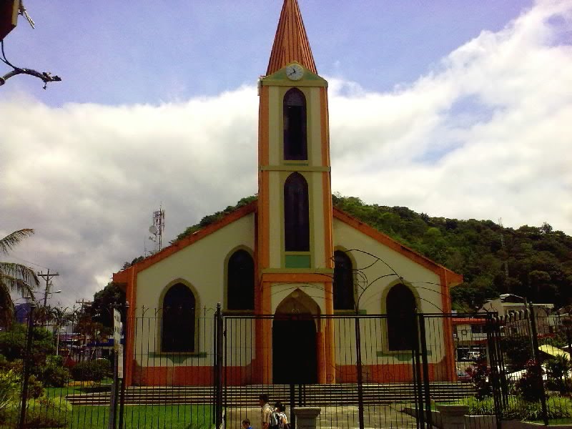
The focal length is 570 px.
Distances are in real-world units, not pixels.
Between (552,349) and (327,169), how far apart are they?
10.8m

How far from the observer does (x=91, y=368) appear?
26.2 m

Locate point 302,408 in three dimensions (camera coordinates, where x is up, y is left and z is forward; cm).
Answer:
(-404, -34, 1191)

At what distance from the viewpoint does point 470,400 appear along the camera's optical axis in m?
16.1

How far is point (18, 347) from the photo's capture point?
2730cm

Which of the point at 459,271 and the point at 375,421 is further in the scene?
the point at 459,271

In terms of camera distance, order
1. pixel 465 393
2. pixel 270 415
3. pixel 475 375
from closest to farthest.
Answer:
pixel 270 415 → pixel 475 375 → pixel 465 393

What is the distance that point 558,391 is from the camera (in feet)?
52.9

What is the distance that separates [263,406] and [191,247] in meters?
12.6

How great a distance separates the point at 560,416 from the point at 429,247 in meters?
50.6

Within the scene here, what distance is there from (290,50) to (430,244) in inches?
1783

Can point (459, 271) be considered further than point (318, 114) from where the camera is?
Yes

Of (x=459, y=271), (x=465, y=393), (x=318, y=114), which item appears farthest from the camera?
(x=459, y=271)

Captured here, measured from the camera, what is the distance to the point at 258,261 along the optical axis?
23641 millimetres

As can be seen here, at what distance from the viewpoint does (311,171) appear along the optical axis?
78.4 feet

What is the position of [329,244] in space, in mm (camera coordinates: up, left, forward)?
(-1198, -1746, 23078)

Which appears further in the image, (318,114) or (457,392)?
(318,114)

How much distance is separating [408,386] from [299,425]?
9.46m

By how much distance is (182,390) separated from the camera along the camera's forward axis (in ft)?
66.3

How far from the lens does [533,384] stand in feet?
45.1

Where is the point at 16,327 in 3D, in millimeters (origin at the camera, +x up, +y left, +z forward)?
(-5262, 12578, 26719)

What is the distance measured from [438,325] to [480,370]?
336 inches

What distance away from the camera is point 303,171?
23.9 m
